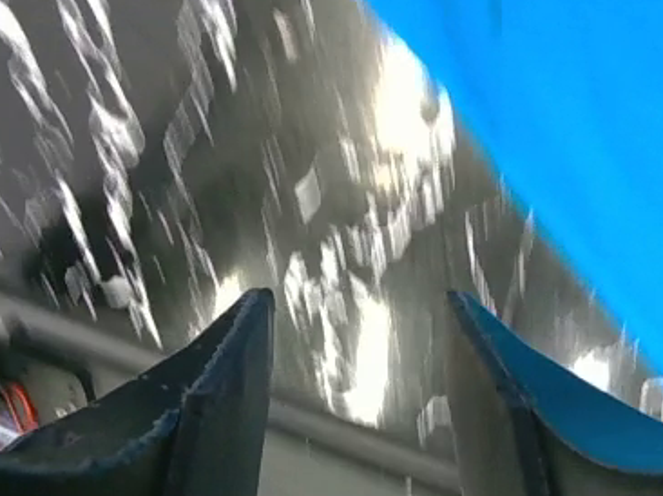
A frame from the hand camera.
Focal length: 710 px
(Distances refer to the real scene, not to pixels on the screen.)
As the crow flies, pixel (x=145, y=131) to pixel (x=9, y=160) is 4.1 inches.
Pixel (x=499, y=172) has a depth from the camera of 10.8 inches.
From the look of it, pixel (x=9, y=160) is 15.7 inches from the camera.
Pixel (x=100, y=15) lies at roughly 12.5 inches from the camera.
